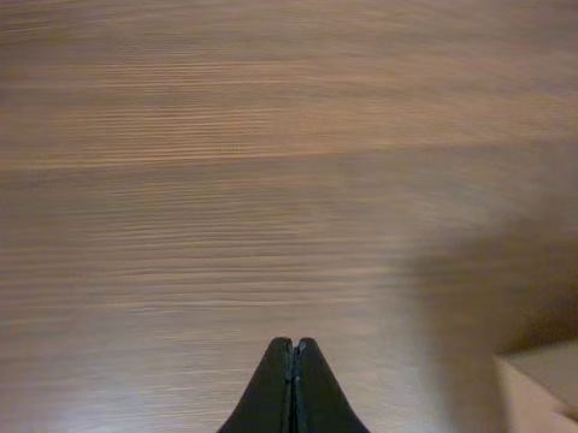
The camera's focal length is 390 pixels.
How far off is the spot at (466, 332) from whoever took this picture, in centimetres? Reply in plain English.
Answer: It's about 27.6 cm away.
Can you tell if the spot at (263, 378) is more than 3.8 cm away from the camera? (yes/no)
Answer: yes
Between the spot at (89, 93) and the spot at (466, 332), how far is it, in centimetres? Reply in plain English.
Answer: Looks like 31.6 cm.
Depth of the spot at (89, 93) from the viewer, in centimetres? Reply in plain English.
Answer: About 27.4 cm from the camera.
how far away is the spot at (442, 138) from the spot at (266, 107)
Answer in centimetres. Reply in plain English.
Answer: They're about 12.6 cm apart.
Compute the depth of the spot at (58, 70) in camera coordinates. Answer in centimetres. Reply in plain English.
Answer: Around 27.4 cm.
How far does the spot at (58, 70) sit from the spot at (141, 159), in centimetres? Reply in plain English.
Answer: Around 8.4 cm.
